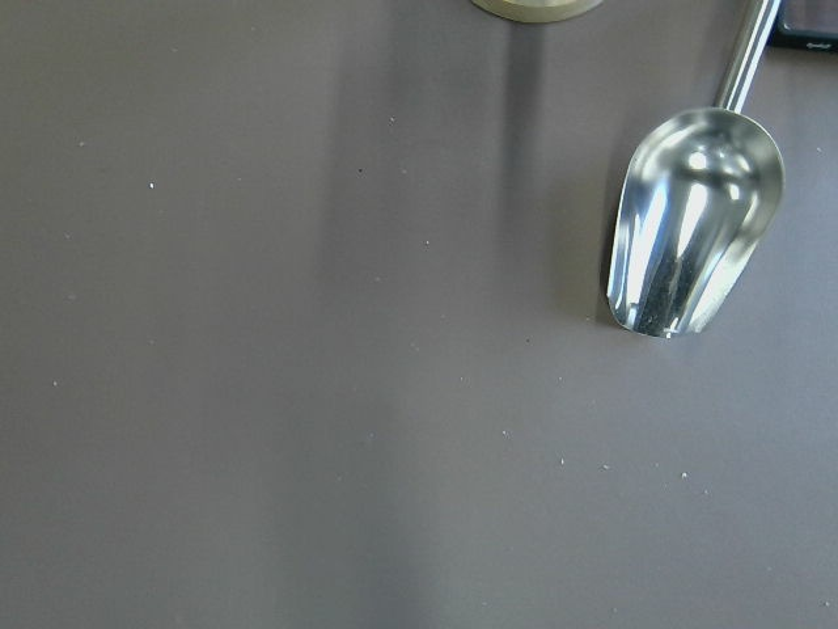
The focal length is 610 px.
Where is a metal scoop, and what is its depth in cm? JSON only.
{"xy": [694, 235], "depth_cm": 39.0}
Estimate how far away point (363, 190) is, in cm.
42.4
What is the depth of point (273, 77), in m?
0.435
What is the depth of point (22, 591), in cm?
40.5
